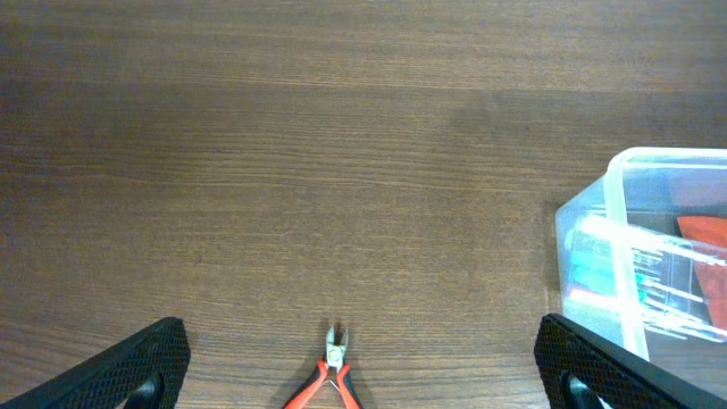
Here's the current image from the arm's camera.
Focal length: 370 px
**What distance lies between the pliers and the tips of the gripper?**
20.2 cm away.

